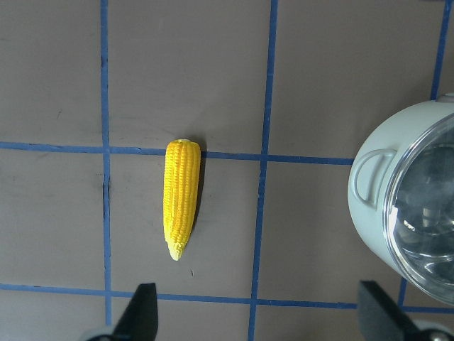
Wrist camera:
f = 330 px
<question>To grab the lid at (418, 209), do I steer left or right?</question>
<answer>My answer: right.</answer>
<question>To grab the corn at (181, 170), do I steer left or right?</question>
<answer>My answer: left.</answer>
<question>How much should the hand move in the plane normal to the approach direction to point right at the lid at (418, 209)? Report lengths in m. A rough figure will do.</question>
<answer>Shift 0.25 m right and 0.03 m down.</answer>
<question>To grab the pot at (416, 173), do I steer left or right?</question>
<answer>My answer: right.</answer>
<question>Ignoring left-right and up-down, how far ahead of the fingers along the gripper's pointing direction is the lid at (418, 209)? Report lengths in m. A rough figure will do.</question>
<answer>0.30 m in the pointing direction.</answer>
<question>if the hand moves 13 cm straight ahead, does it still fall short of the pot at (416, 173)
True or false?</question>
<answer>true</answer>
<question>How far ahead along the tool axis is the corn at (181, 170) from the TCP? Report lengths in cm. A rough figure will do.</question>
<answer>Estimated 30 cm.</answer>
